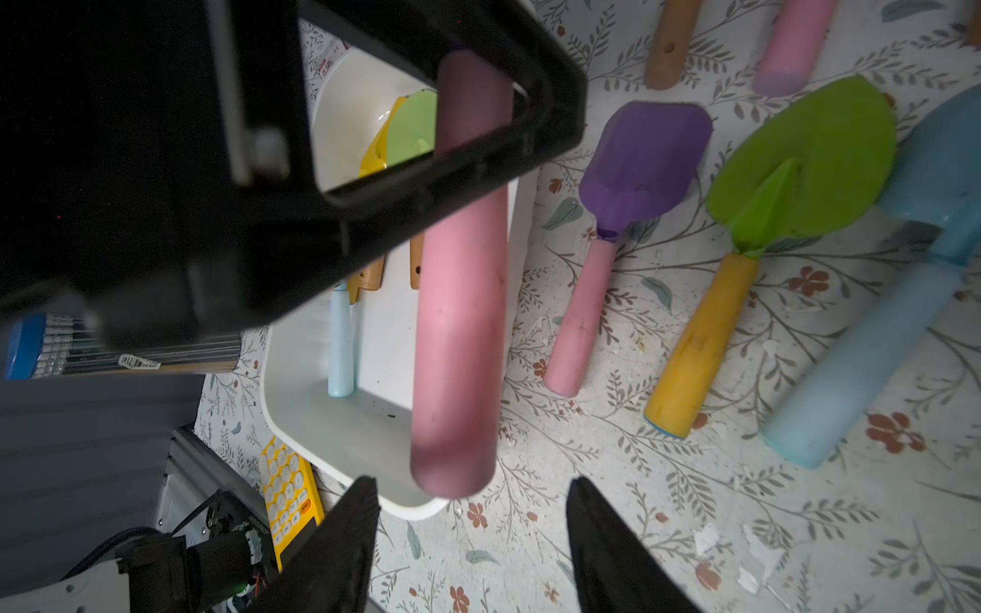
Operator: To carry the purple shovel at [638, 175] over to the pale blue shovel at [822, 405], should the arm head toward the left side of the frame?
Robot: no
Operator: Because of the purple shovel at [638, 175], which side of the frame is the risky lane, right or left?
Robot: right
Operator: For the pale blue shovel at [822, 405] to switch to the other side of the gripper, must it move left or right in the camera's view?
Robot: left
